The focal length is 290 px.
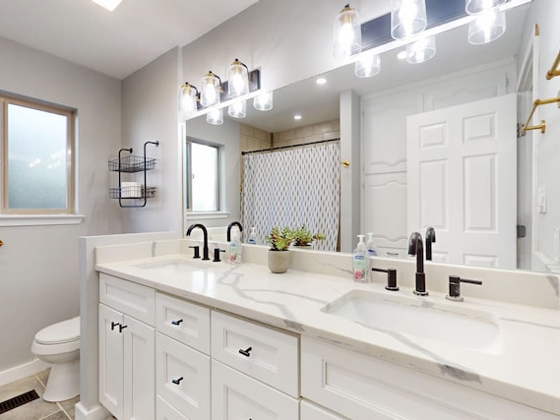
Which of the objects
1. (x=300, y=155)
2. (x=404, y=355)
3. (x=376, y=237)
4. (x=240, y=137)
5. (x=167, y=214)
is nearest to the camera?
(x=404, y=355)

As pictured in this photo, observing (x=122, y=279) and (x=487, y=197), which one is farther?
(x=122, y=279)

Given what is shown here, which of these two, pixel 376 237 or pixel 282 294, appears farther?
pixel 376 237

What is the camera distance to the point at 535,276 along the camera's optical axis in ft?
2.99

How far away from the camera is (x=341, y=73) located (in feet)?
4.65

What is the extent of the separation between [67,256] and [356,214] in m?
2.34

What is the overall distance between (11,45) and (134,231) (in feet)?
5.14

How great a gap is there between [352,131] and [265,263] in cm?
85

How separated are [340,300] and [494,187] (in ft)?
2.27

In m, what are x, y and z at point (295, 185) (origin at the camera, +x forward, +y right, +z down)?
(1.61, 0.09, -0.14)

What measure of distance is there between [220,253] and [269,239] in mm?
499

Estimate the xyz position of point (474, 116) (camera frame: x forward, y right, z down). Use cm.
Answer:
(106, 73, -35)

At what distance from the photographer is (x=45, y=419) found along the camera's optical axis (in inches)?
67.4

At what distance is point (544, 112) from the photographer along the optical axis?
0.92m

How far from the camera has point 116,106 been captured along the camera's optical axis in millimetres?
2664

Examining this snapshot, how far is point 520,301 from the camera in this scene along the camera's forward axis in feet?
3.04

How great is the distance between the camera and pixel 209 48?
2.06 metres

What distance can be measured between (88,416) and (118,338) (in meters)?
0.54

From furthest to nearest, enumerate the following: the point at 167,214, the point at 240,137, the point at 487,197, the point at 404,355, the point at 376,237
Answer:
the point at 167,214 → the point at 240,137 → the point at 376,237 → the point at 487,197 → the point at 404,355

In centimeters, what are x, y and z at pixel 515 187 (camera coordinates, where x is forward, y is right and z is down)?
(99, 82, -8)

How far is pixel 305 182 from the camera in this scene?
156cm

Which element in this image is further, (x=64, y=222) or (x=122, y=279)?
(x=64, y=222)

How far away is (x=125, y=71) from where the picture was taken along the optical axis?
8.32 feet
